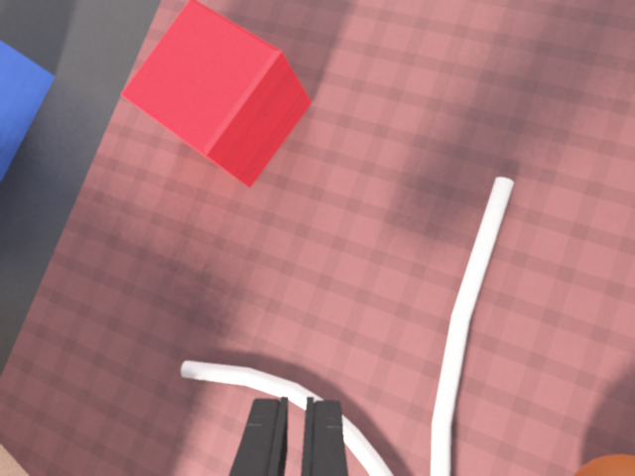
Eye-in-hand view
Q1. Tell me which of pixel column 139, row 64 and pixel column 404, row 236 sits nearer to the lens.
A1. Pixel column 404, row 236

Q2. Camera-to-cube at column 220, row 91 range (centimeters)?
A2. 14.3 centimetres

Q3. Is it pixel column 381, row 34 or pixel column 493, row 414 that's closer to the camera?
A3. Pixel column 493, row 414

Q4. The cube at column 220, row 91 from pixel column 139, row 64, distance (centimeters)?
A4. 7.0 centimetres

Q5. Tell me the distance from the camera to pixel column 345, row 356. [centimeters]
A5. 15.7 centimetres

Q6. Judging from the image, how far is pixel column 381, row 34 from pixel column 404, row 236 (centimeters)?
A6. 6.9 centimetres

